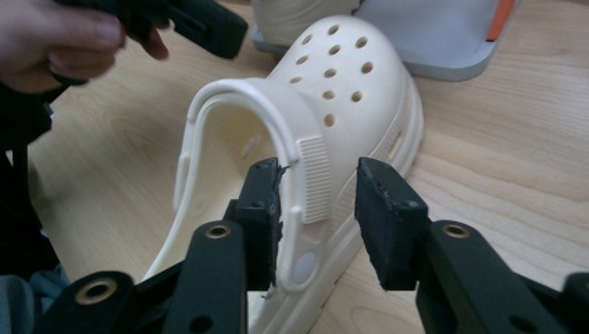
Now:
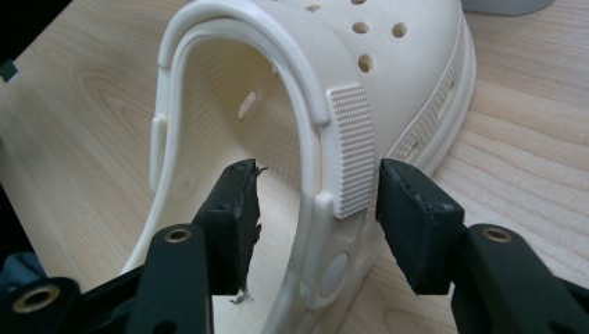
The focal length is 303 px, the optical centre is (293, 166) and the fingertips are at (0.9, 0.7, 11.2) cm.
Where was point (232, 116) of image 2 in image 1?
[237, 154]
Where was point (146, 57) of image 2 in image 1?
[165, 104]
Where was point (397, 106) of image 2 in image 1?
[353, 150]
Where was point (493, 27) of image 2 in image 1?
[440, 89]
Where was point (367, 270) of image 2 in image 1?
[338, 275]
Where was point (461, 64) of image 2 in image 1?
[408, 119]
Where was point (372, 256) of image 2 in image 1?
[341, 263]
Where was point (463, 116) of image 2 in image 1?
[412, 156]
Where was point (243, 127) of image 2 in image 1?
[245, 163]
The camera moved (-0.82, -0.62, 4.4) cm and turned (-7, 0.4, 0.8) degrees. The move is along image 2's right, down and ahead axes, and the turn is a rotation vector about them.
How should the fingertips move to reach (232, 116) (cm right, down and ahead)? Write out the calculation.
Match in image 1: (237, 154)
Lens distortion: small
Without the rotation = (237, 154) rotated by (7, -0.4, -0.8) degrees = (234, 117)
Disparity in x = 234 - 232 = 2 px, too small to triangulate
Estimated depth ≈ 17.9 cm
Right of the camera = (x - centre x) · depth / focal length = (232 - 293) · 17.9 / 303 = -3.6 cm
Down from the camera = (y - centre y) · depth / focal length = (116 - 166) · 17.9 / 303 = -3.0 cm
From the fingertips = (right, down, depth) - fingertips = (-3.6, -3.0, 17.9) - (0.9, 0.7, 11.2) = (-4.5, -3.7, 6.7) cm
Would closing now pinch that exact spot? no
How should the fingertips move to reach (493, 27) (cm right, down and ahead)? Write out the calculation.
Match in image 1: (440, 89)
Lens distortion: small
Without the rotation = (440, 89) rotated by (7, -0.4, -0.8) degrees = (442, 46)
Disparity in x = 442 - 493 = -51 px
Pixels from centre = 442 - 293 = 149 px
Depth = (focal length · move right - pixels from centre · move ahead) / disparity = (303 · (-0.82) - 149 · 4.4) / (-51) = (-248.46 - 655.6) / (-51) = -904.06 / (-51) = 17.7 cm
Right of the camera = (x - centre x) · depth / focal length = (493 - 293) · 17.7 / 303 = 11.7 cm
Down from the camera = (y - centre y) · depth / focal length = (27 - 166) · 17.7 / 303 = -8.1 cm
From the fingertips = (right, down, depth) - fingertips = (11.7, -8.1, 17.7) - (0.9, 0.7, 11.2) = (10.8, -8.8, 6.5) cm
Would closing now pinch that exact spot? no
